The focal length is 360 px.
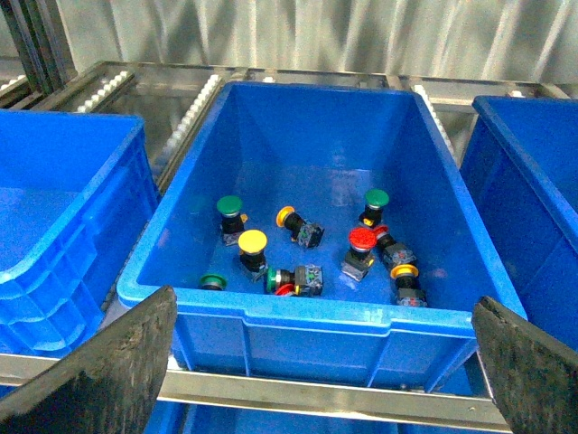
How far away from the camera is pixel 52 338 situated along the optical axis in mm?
404

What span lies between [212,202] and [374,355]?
0.33 m

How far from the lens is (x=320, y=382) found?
0.42 m

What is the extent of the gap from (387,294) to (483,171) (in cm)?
27.0

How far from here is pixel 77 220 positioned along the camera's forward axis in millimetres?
400

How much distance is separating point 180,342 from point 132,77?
96.1cm

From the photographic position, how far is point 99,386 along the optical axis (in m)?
0.07

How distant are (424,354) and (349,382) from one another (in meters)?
0.11

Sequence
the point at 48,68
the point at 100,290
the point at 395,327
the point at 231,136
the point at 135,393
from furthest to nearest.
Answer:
the point at 48,68
the point at 231,136
the point at 100,290
the point at 395,327
the point at 135,393

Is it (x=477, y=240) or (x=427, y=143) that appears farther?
(x=427, y=143)

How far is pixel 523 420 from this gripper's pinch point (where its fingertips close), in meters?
0.05

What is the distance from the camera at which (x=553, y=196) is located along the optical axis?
419mm

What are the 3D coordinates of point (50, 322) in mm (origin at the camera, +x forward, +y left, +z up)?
(381, 255, -106)

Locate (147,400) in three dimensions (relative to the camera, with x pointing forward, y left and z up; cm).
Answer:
(8.5, 3.3, -4.2)

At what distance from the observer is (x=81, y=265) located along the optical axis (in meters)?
0.42

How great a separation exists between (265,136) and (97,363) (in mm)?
710

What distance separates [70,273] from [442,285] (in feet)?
1.43

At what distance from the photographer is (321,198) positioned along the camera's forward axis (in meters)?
0.70

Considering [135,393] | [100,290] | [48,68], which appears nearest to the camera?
[135,393]

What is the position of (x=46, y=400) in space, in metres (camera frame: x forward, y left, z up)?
(0.061, 0.041, -0.030)

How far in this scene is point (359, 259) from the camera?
20.75 inches

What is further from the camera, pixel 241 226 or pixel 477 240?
pixel 241 226

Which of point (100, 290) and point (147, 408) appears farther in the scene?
point (100, 290)

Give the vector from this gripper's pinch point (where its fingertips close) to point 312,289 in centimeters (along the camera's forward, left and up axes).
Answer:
(40.0, -2.5, -7.2)

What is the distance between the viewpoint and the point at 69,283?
39.9 centimetres

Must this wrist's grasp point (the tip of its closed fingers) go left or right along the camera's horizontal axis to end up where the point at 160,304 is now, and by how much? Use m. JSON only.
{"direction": "left", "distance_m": 0.041}

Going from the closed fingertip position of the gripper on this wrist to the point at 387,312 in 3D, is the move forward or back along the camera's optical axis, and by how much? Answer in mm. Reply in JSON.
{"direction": "forward", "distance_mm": 207}
